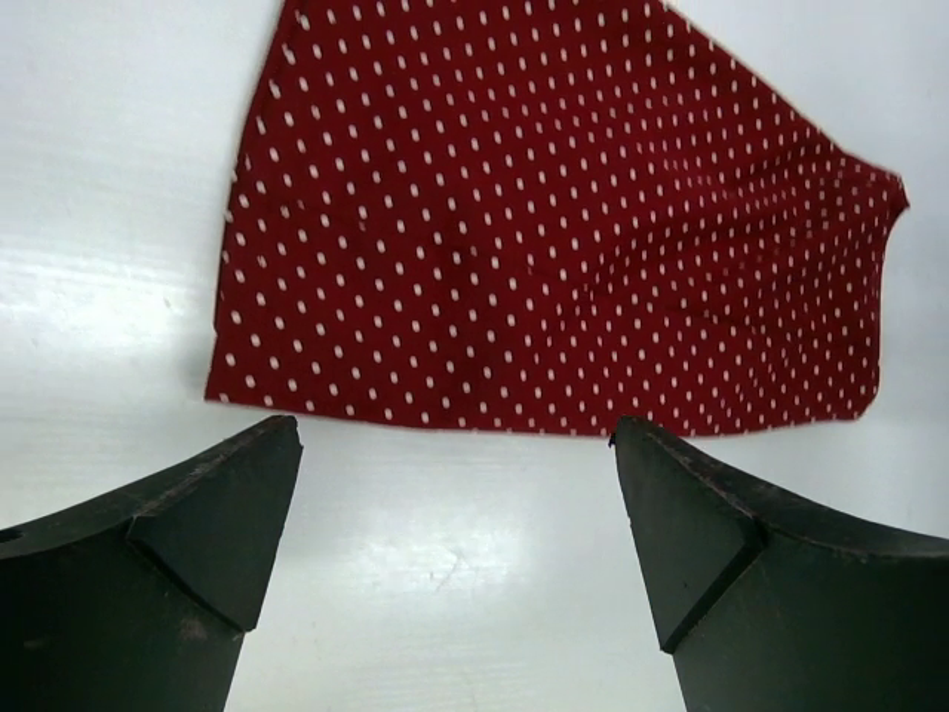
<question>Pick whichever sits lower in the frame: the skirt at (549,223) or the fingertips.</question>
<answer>the fingertips</answer>
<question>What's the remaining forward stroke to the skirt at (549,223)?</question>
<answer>~164 millimeters</answer>
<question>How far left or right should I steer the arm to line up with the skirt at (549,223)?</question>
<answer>right 43 millimeters</answer>
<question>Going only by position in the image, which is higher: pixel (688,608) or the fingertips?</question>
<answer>the fingertips</answer>
